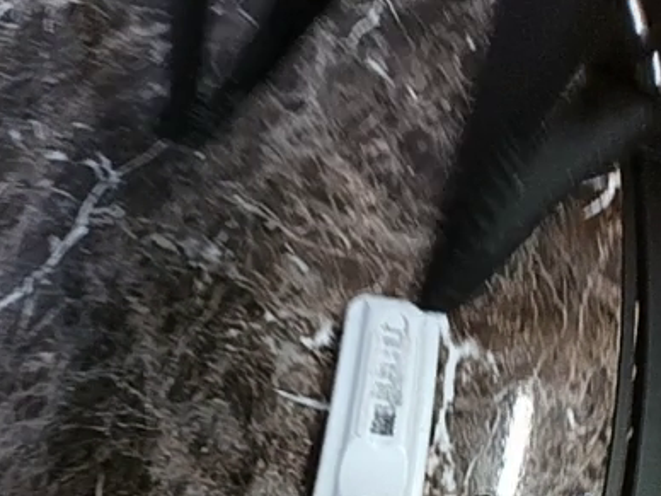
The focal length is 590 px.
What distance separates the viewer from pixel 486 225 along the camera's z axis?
0.100 m

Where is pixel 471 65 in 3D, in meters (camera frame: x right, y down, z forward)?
(0.115, -0.143, 0.443)

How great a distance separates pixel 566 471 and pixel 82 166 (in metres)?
0.342

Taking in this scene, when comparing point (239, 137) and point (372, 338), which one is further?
point (239, 137)

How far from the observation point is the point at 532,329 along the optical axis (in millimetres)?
316

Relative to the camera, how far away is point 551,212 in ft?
0.360

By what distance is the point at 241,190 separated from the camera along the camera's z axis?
355 mm

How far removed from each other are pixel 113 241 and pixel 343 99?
18.9cm

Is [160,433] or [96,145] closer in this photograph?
[160,433]

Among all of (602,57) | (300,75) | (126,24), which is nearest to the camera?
(602,57)

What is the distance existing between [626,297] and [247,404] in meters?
0.234

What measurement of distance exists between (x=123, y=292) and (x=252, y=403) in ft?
0.317

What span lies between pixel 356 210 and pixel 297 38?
181 millimetres

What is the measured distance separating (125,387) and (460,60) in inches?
13.65

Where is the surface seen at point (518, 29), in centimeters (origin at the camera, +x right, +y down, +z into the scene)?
(2.9, -3.2, 8.2)

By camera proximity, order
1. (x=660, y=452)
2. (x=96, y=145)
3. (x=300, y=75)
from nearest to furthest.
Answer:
(x=660, y=452)
(x=96, y=145)
(x=300, y=75)

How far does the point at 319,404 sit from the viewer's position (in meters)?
0.283

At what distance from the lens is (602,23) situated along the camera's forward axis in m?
0.078

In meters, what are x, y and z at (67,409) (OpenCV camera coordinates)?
(-0.131, 0.084, 0.267)

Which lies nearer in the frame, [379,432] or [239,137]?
[379,432]

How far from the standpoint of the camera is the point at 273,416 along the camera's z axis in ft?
0.911

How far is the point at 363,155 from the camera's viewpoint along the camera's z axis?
1.239 ft

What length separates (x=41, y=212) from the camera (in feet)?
1.098
